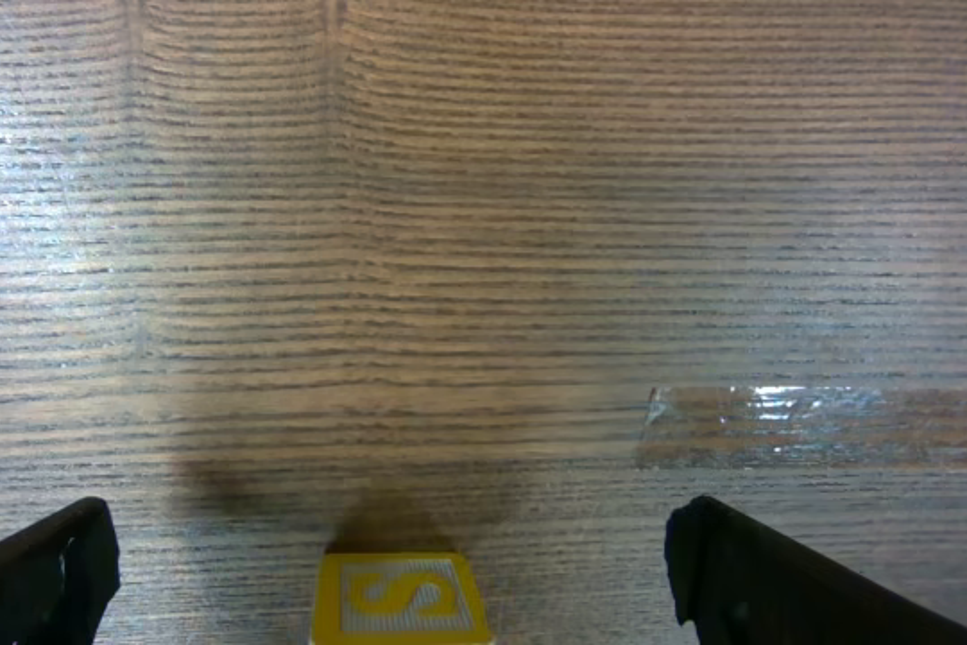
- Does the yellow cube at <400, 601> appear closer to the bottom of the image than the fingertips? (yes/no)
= yes
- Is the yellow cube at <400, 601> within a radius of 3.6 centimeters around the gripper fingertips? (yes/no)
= yes
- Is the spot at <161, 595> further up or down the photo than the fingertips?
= down
